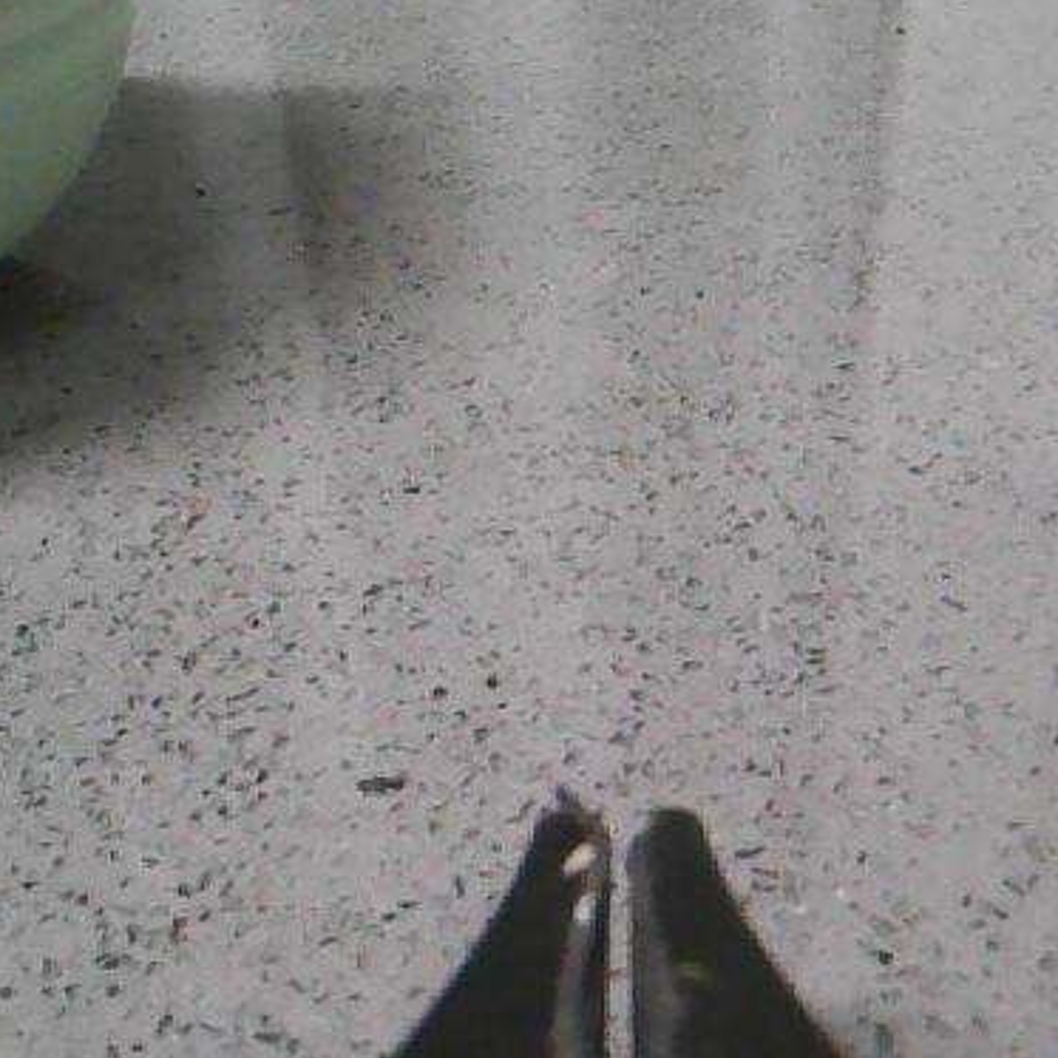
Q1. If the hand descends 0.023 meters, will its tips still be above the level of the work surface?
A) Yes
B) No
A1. A

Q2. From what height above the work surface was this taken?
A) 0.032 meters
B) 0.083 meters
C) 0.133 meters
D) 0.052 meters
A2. C

